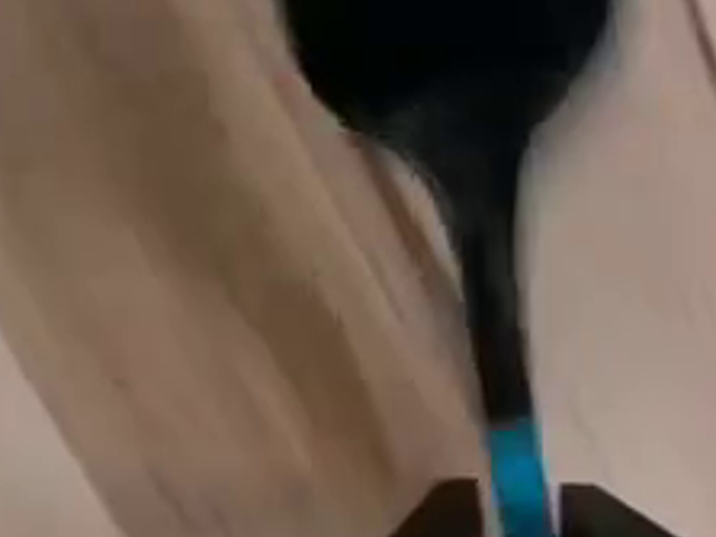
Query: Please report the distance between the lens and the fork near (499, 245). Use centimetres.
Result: roughly 10 cm
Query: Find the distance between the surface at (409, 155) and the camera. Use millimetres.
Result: roughly 101 mm
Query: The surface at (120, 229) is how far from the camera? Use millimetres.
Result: roughly 105 mm
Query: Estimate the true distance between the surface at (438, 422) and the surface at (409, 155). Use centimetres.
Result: roughly 3 cm
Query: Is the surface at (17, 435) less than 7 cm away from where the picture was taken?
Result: no
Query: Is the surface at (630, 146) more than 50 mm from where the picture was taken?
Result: yes
